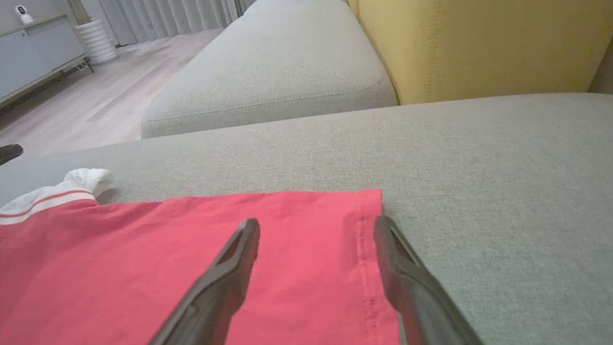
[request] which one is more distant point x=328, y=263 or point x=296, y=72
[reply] point x=296, y=72
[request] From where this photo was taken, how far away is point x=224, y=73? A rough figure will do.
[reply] 67 cm
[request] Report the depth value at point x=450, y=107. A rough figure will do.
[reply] 37 cm
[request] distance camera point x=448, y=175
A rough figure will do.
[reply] 25 cm
